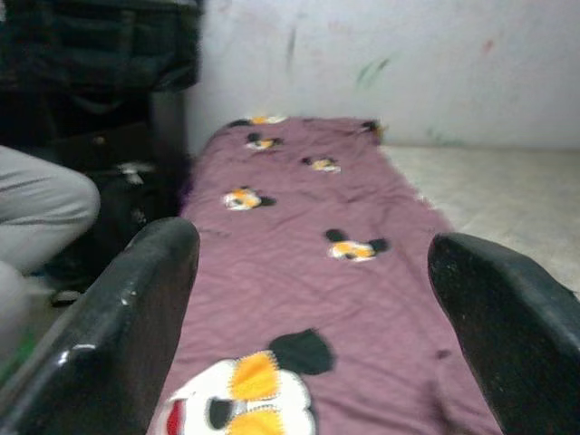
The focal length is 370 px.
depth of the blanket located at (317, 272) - 68.6 centimeters
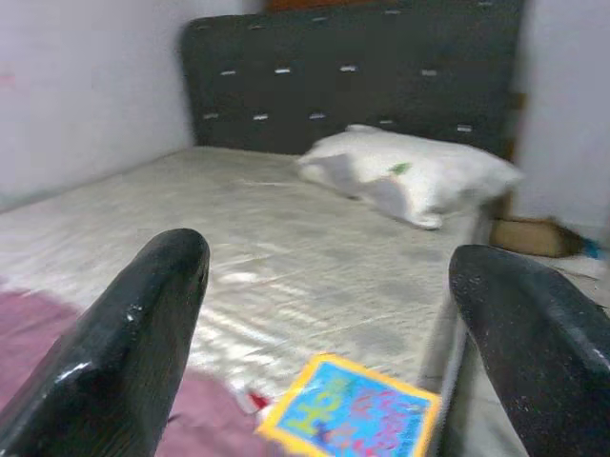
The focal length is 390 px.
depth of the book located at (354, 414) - 48.4 centimeters
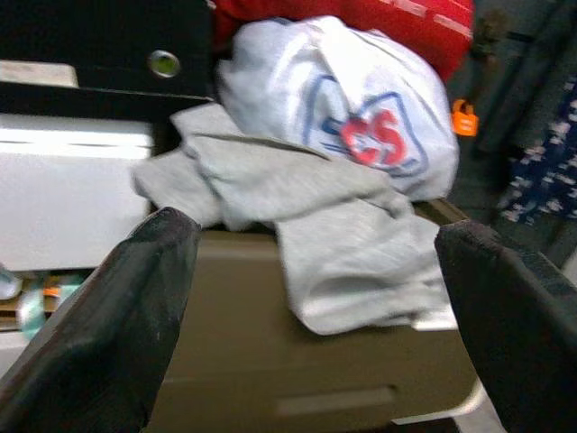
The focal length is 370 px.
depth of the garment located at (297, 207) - 32.2 centimeters
